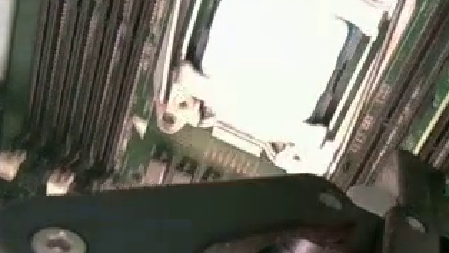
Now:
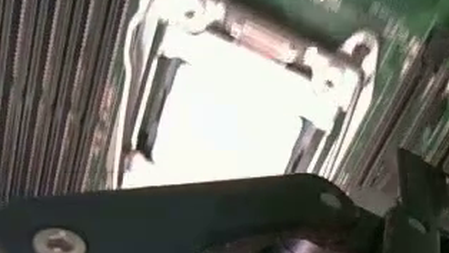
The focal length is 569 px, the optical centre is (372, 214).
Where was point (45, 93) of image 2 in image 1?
[98, 4]
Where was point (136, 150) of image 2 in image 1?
[185, 62]
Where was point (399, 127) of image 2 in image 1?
[440, 37]
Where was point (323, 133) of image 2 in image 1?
[368, 40]
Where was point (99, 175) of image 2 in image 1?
[146, 91]
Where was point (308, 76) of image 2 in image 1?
out of view
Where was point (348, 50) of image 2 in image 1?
out of view
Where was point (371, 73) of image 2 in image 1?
out of view
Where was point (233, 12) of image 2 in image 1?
out of view
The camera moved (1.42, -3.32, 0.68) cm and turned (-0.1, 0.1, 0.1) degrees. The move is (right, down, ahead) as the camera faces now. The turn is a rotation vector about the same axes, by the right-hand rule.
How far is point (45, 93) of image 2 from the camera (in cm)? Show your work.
In image 1: (98, 4)
Lens distortion: too large to triangulate
Depth: about 19.2 cm
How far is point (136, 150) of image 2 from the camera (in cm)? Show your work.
In image 1: (185, 62)
Lens distortion: small
With the camera's turn undone = (185, 62) rotated by (0.1, -0.1, -0.1) degrees = (184, 61)
Disparity in y = 61 - 150 = -89 px
Pixels from centre = 61 - 214 = -153 px
Depth = (focal length * move down - pixels from centre * move ahead) / disparity = (569 * (-3.32) - (-153) * 0.68) / (-89) = (-1889.08 - (-104.04)) / (-89) = -1785.04 / (-89) = 20.1 cm
